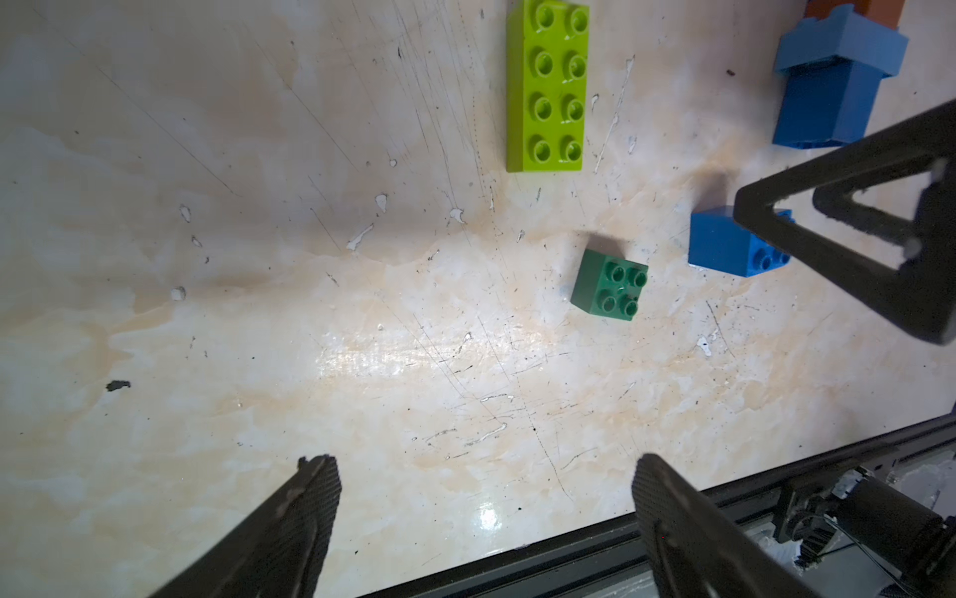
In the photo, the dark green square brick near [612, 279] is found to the right of the gripper.
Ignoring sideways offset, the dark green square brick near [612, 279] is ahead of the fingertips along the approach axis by 9.9 centimeters.
